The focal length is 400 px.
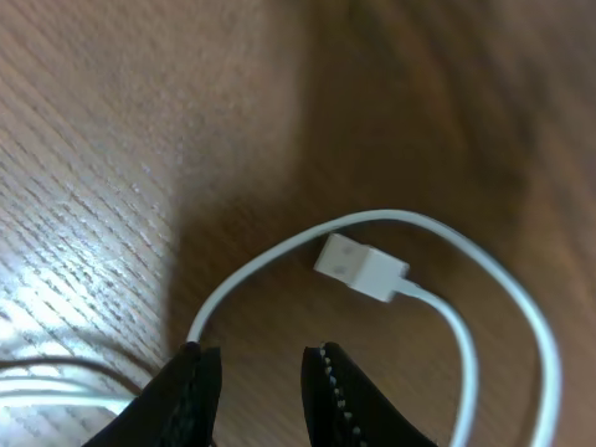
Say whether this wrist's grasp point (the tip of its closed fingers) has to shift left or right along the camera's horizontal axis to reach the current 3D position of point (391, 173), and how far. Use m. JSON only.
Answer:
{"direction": "right", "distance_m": 0.038}

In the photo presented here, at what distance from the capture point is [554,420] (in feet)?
0.494

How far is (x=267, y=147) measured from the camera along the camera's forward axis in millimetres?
116

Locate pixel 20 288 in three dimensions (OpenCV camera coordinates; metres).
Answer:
(-0.076, 0.018, 0.104)

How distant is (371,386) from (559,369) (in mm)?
110

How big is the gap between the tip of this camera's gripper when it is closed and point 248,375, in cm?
3.1

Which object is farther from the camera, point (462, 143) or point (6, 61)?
point (462, 143)

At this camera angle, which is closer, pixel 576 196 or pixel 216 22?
pixel 216 22

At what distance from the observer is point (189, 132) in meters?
0.111

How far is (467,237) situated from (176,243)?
0.091m

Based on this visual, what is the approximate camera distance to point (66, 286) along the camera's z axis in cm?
10.7

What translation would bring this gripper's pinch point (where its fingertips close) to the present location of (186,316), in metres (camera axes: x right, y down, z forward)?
(-0.023, -0.007, 0.021)

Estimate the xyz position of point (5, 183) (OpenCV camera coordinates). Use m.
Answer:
(-0.078, -0.011, 0.101)

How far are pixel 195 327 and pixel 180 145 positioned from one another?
0.173 ft

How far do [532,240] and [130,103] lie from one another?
0.436 ft

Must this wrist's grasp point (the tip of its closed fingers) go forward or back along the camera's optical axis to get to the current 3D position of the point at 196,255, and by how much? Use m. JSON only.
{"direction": "forward", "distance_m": 0.020}

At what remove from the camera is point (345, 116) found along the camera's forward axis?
120mm

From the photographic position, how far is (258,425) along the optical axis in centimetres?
12.5

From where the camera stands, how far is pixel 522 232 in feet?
0.456

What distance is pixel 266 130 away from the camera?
0.116m

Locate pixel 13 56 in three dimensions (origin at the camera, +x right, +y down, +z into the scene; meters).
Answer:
(-0.074, -0.044, 0.098)

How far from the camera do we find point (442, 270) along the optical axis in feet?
0.439

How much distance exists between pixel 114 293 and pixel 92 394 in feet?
0.102

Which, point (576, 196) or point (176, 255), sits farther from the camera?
point (576, 196)

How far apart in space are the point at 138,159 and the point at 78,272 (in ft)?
0.117
